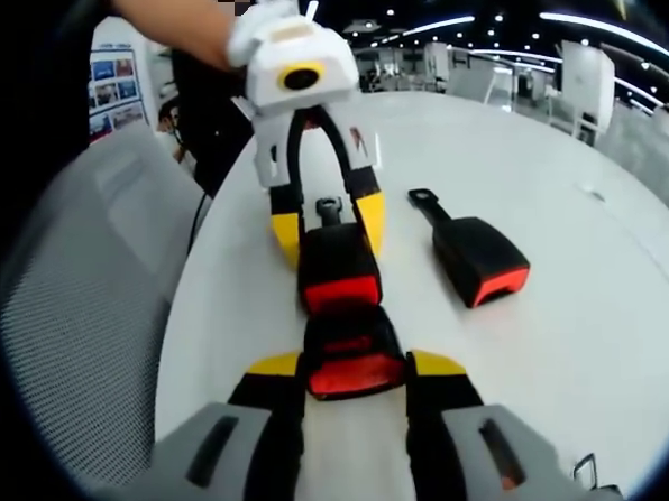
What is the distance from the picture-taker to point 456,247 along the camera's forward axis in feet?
0.469

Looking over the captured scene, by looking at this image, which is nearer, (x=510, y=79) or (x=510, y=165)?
(x=510, y=165)

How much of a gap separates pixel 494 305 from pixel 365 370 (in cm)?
10.3

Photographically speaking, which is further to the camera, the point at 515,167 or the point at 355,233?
the point at 515,167

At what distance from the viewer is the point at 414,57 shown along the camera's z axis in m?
4.323

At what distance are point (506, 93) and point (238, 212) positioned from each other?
20.850 feet

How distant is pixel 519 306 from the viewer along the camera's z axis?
4.96 inches

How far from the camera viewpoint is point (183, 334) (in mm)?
155

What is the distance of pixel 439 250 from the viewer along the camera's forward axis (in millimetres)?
166

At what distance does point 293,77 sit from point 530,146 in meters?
0.560

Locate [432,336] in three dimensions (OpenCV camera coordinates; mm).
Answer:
(59, 53, 128)

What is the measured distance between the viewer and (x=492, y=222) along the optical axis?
196 millimetres

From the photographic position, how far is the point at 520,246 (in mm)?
166

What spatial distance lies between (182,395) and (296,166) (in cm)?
19.0

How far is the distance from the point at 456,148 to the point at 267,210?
1.117ft

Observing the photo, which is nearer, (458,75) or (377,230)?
(377,230)

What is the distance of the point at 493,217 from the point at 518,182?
128mm

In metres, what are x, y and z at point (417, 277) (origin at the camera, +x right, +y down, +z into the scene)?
(0.060, 0.020, 0.165)

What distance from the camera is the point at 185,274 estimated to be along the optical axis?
0.211 metres

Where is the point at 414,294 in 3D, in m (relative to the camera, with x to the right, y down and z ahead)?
(0.055, 0.030, 0.154)

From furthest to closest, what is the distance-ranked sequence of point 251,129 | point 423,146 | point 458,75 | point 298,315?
point 458,75 > point 251,129 > point 423,146 > point 298,315

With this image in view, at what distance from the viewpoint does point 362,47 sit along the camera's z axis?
4552mm

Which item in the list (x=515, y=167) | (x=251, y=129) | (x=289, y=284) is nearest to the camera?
(x=289, y=284)
